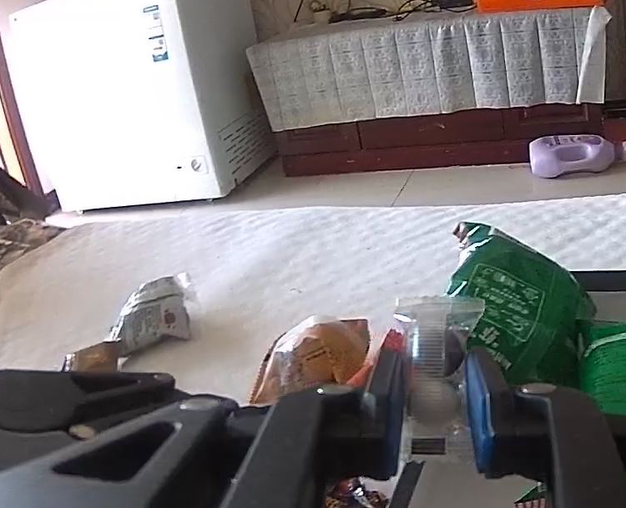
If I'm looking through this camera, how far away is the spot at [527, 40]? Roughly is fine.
The spot at [527, 40] sits 173 centimetres from the camera.
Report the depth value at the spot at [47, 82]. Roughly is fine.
Looking through the camera, the spot at [47, 82] is about 226 centimetres away.
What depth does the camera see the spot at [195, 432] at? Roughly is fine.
In camera coordinates, the spot at [195, 432] has a depth of 8 centimetres.
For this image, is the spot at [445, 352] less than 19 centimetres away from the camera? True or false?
true
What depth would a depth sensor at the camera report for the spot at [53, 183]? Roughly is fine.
The spot at [53, 183] sits 252 centimetres from the camera.
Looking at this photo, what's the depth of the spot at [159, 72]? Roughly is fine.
The spot at [159, 72] lies at roughly 204 centimetres from the camera.
